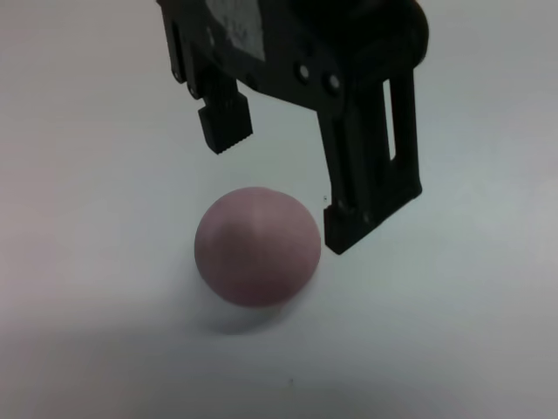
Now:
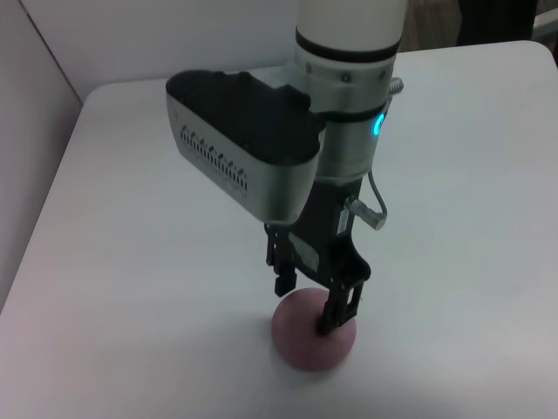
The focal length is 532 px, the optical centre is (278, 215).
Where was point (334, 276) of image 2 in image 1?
moved
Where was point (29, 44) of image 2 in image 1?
out of view
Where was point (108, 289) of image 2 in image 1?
out of view
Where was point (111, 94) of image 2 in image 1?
out of view
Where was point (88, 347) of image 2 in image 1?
out of view
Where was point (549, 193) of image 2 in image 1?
out of view
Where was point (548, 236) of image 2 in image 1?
out of view
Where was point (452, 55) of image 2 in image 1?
out of view
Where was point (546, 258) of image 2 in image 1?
out of view
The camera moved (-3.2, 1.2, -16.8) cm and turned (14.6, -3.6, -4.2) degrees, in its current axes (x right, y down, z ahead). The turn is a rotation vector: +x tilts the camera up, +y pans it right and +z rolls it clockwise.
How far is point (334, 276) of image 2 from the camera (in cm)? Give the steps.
Match in image 1: it moved, so can't triangulate
Depth ≈ 40.5 cm
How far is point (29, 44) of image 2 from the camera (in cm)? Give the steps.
Match in image 1: out of view, so can't triangulate
Depth ≈ 77.1 cm
